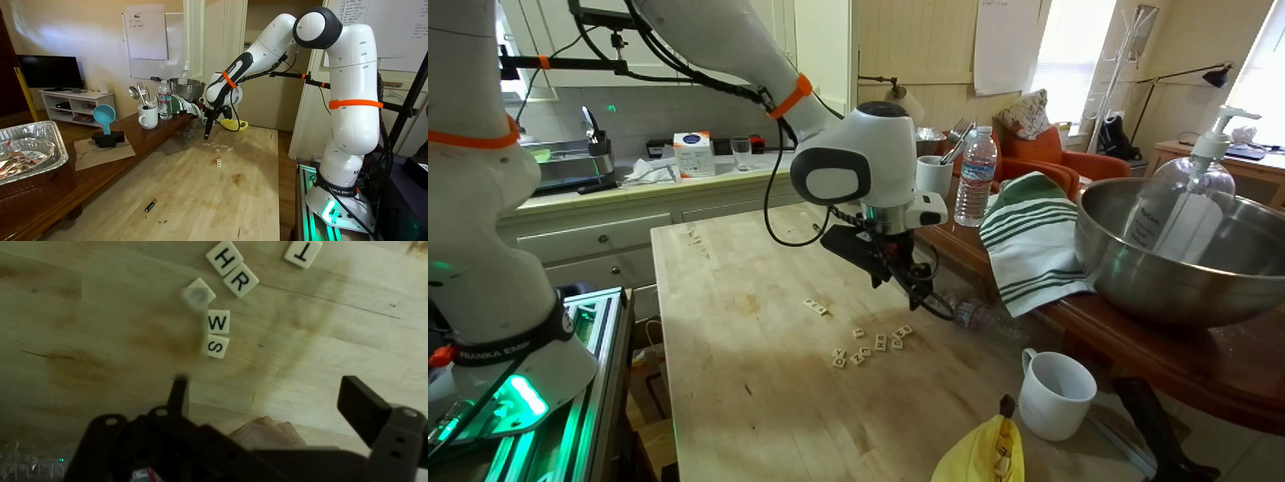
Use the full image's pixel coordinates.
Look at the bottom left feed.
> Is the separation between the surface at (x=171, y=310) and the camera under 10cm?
no
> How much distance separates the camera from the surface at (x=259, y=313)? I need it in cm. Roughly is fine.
21cm
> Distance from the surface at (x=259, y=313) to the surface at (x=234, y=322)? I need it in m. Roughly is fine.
0.02m
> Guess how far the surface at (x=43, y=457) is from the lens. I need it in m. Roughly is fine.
0.23m
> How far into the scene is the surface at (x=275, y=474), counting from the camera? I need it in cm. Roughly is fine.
7cm
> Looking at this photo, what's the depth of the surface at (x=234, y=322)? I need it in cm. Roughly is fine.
21cm
